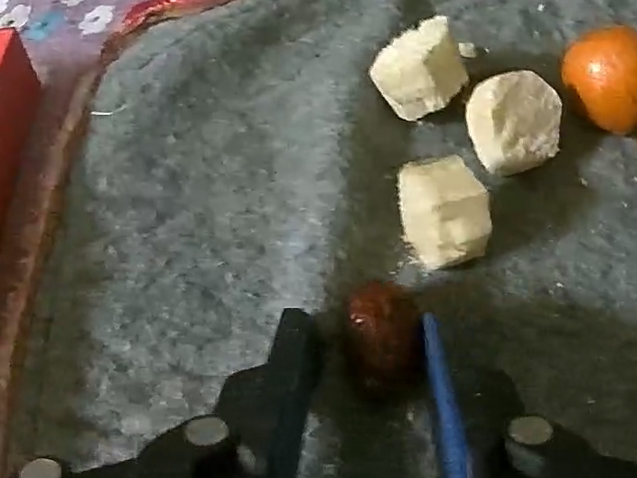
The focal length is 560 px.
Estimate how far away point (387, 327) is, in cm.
11.6
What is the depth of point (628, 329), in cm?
12.9
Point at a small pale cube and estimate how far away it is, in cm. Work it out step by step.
Location: (441, 198)
Edges: (436, 160), (455, 264)
Apparent size = sqrt((455 - 436)^2 + (264 - 160)^2) = 106 px
True size: about 2.6 cm
Distance from the camera = focal length * true size / apparent size = 560 * 2.6 / 106 = 13.7 cm
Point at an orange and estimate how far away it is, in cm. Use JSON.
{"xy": [612, 71], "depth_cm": 15.3}
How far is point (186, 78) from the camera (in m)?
0.18
